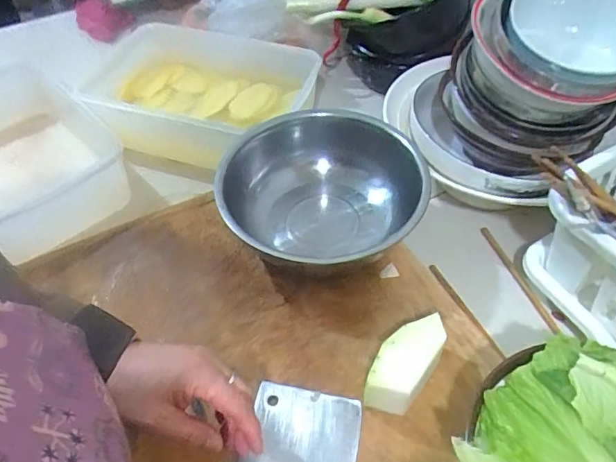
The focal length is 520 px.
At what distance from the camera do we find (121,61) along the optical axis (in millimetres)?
965

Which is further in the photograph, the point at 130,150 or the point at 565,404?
the point at 130,150

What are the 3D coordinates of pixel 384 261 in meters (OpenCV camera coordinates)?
(0.087, 0.034, 0.587)

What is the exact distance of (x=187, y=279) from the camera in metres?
0.58

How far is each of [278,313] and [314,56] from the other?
454mm

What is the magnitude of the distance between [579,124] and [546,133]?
0.03 meters

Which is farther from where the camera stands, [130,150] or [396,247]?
[130,150]

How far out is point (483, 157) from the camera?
2.170ft

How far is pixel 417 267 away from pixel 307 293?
0.425 ft

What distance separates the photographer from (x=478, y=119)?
62.8cm

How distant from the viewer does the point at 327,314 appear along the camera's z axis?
550 millimetres

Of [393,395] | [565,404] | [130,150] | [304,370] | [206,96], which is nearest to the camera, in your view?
[565,404]

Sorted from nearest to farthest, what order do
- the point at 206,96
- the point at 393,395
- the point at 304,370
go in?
the point at 393,395
the point at 304,370
the point at 206,96

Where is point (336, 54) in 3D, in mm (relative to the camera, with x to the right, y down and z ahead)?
(49, -312, 911)

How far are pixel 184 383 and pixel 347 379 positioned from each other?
0.19 metres

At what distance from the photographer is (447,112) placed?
68.7 cm

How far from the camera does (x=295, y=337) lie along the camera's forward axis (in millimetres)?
532

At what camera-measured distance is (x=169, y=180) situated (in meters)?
0.73

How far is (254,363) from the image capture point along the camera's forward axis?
0.52 meters

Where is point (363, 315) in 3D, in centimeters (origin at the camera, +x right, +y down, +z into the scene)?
(6.0, 9.1, 55.5)

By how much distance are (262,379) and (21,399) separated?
0.32 metres

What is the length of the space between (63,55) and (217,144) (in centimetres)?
50.3

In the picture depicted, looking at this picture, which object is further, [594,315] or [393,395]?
[594,315]
